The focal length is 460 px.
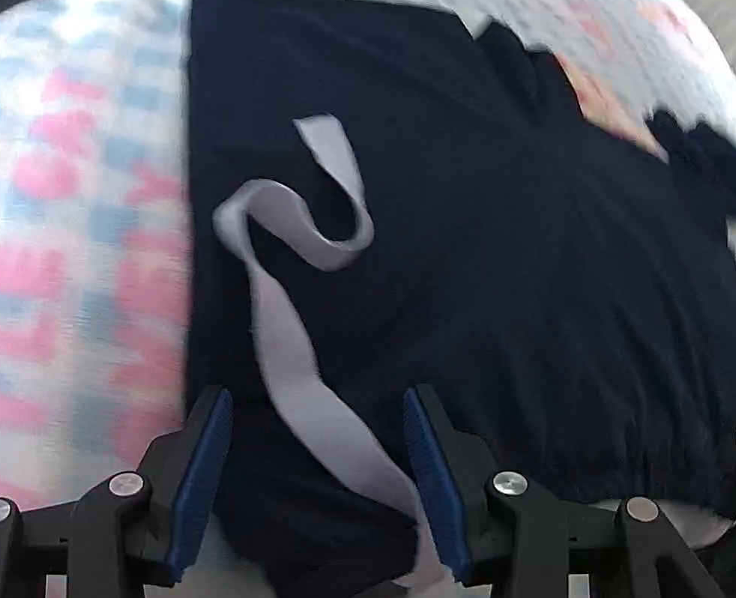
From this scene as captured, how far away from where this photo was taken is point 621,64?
410 mm

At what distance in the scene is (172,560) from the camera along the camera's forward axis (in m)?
0.058

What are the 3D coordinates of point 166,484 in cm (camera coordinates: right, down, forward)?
(-3.3, 3.2, 6.9)

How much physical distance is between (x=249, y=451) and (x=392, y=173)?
10.2cm

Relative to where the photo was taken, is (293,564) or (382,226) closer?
(293,564)

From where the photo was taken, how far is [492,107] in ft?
0.665

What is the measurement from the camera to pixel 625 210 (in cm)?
20.9

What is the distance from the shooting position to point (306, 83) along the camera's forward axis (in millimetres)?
158

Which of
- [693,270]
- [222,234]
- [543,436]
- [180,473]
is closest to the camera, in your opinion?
[180,473]

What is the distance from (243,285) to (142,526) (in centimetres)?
6.7

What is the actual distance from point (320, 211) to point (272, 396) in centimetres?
5.8

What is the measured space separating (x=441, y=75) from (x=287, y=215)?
0.406ft

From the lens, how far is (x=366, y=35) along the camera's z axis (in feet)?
0.607

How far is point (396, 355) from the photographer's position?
0.130 meters

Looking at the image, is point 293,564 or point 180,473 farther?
point 293,564

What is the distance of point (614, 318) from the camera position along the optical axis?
0.567 ft

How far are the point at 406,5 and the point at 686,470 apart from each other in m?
0.273

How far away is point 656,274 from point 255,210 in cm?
19.3

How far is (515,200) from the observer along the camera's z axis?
174mm

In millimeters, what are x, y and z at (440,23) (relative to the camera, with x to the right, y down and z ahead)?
(44, -150, 220)

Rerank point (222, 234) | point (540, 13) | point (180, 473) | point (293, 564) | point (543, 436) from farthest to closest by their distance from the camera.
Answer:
point (540, 13), point (543, 436), point (222, 234), point (293, 564), point (180, 473)

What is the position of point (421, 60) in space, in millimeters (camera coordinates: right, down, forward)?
(27, -111, 194)

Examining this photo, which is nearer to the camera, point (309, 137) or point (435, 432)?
point (435, 432)
